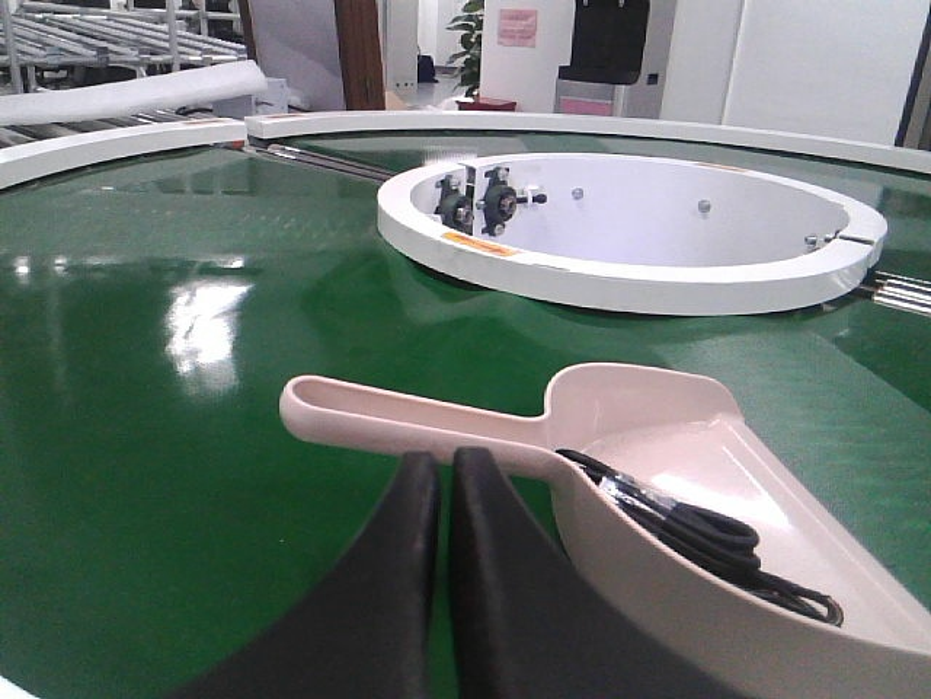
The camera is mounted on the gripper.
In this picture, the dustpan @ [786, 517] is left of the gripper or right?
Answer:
right
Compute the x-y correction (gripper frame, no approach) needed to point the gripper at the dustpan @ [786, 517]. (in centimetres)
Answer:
right: 18, down: 17
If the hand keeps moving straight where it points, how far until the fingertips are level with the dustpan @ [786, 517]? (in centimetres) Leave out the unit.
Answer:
21
